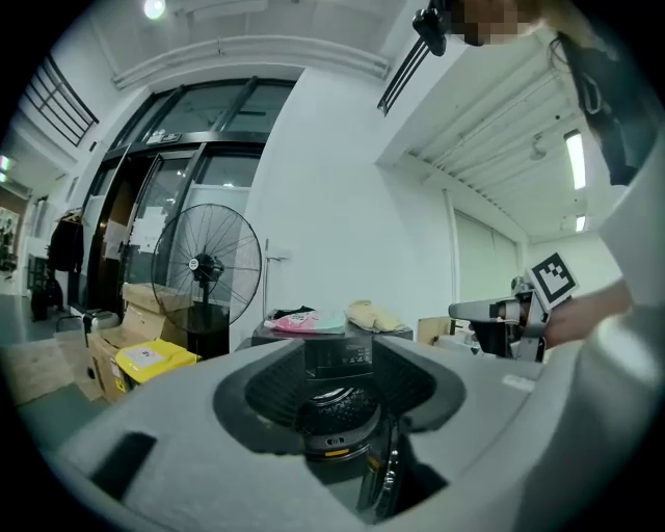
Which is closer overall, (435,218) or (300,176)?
(300,176)

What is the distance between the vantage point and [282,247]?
120.2 cm

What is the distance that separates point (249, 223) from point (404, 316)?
1623mm

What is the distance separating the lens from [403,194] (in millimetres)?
1610

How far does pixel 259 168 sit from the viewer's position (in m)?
1.215

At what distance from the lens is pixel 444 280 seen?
1634 millimetres

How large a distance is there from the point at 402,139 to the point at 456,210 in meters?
1.682

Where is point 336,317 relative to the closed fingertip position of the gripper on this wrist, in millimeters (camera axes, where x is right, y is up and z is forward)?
(-7, -128, 406)

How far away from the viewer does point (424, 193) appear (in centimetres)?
172.0

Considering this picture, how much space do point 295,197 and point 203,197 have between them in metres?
1.141

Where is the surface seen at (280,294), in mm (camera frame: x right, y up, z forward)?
(-428, -236, 1156)

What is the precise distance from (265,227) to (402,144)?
1506 mm

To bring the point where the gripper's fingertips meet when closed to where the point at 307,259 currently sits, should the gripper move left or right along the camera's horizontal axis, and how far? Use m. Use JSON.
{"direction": "left", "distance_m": 0.238}

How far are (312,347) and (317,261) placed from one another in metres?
0.865

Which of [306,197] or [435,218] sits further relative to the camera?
[435,218]

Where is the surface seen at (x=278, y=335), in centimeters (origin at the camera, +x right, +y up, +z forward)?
(-18.0, -22.6, 45.7)

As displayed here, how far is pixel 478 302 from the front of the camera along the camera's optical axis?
0.603ft

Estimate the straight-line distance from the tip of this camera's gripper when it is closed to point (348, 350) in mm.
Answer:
435

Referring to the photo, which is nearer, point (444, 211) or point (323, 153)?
point (323, 153)

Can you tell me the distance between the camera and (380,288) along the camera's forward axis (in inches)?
54.68

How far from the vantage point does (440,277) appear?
5.312 feet

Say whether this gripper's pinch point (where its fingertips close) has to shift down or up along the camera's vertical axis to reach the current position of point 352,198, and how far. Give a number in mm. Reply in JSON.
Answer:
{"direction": "up", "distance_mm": 673}

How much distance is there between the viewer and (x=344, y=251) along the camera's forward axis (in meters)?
1.337

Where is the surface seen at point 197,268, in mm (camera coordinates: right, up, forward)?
(-818, -27, 756)

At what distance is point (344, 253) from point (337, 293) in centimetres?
34.9
